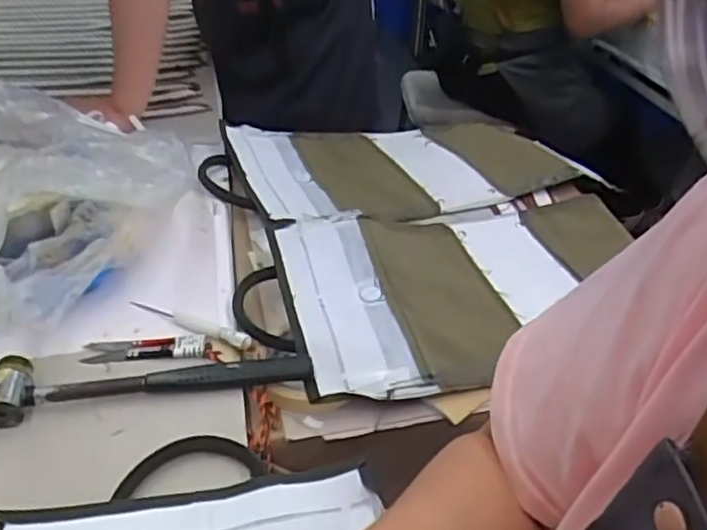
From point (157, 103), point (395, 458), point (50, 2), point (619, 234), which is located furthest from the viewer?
point (50, 2)

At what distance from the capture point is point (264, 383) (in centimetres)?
52.4

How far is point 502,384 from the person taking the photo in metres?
0.370

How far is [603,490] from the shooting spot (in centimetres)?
25.8

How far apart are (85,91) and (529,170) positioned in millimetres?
706

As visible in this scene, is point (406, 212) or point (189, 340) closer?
point (189, 340)

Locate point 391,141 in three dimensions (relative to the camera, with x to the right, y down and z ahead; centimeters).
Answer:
(5.5, -17.8, 93.3)

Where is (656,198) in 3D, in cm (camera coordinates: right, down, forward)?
(95.3, -20.9, 200.3)

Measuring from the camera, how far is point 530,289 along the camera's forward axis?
2.097 feet

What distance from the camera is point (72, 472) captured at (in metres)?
0.454

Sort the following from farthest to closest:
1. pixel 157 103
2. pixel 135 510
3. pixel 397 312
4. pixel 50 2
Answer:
1. pixel 50 2
2. pixel 157 103
3. pixel 397 312
4. pixel 135 510

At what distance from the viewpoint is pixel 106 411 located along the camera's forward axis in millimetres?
500

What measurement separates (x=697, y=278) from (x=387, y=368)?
33.2 centimetres

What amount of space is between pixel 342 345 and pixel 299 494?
0.504 feet

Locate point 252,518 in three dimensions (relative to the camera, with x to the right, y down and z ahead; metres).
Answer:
(-0.064, 0.162, 0.416)

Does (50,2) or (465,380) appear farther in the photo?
(50,2)

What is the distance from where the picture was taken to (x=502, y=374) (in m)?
0.374

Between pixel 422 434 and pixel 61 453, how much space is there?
27.0cm

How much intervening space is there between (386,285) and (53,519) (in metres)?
0.322

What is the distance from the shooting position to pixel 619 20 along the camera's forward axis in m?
1.624

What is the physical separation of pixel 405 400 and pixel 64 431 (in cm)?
25.9

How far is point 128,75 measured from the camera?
1.029 m
